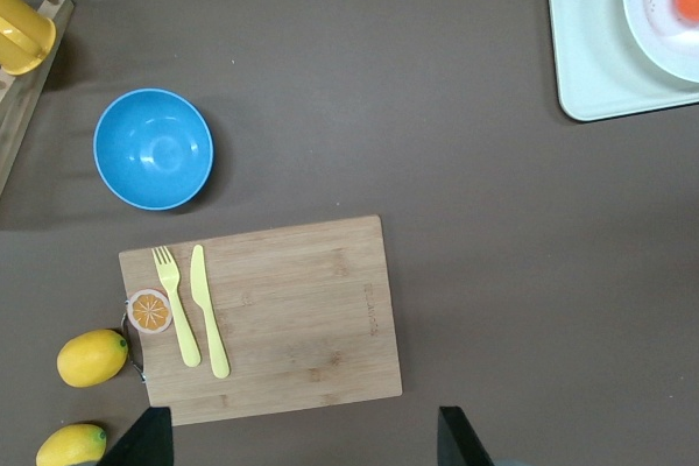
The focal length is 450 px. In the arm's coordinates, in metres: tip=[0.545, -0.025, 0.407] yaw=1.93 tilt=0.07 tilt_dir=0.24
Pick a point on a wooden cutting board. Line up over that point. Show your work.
Wooden cutting board: pixel (301, 292)
Where the gripper would land: (329, 244)
Gap right in the picture ≈ -0.037 m
Gap up in the picture ≈ -0.061 m
Picture right, in the arm's axes = (cos(yaw), sin(yaw)) = (cos(1.93), sin(1.93)) = (-0.352, 0.936)
Picture up, in the arm's axes = (-sin(yaw), cos(yaw)) = (-0.936, -0.352)
Move = gap right × picture right + gap up × picture up = -0.037 × (-0.352, 0.936) + (-0.061) × (-0.936, -0.352) = (0.070, -0.013) m
Target = tip + move = (0.545, -0.025) + (0.070, -0.013) = (0.615, -0.038) m
Distance to move = √(0.070² + (-0.013)²) = 0.071 m
Lined up to begin with (within 0.02 m)? 0.071 ≥ 0.02, so no
